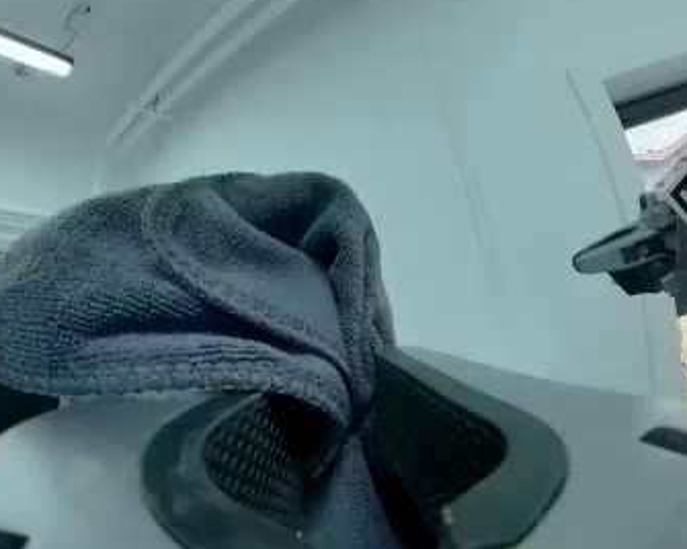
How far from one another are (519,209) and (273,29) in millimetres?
2076

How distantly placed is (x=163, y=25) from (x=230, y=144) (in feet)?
3.813

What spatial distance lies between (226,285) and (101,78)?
330.8cm

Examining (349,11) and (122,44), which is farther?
(122,44)

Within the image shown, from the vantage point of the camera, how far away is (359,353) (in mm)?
101

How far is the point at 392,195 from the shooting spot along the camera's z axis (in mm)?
1294

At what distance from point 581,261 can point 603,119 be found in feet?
3.119

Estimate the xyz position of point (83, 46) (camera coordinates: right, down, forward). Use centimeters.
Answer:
(-214.3, -169.9, 157.7)

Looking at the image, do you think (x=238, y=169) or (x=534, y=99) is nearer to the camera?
(x=534, y=99)

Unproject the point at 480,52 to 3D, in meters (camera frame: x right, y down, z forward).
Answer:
(0.607, -0.923, 1.033)

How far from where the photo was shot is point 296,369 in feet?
0.284

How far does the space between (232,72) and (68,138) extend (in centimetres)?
183.3

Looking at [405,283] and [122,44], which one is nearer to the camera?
[405,283]

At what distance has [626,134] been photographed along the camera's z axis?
0.816 metres

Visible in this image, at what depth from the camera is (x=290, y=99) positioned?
164.5 centimetres

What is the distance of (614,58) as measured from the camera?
75.1 centimetres

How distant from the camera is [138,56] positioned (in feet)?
6.123

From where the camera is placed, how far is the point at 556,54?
34.22 inches

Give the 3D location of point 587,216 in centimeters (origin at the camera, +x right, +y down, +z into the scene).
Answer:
(83.6, -15.9, 89.2)

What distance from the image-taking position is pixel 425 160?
1.205m

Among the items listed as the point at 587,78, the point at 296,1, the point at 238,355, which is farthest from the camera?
the point at 296,1

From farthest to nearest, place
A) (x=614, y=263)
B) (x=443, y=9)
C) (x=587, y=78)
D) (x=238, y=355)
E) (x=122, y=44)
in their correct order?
(x=122, y=44)
(x=443, y=9)
(x=587, y=78)
(x=614, y=263)
(x=238, y=355)

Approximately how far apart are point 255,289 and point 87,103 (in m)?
3.597
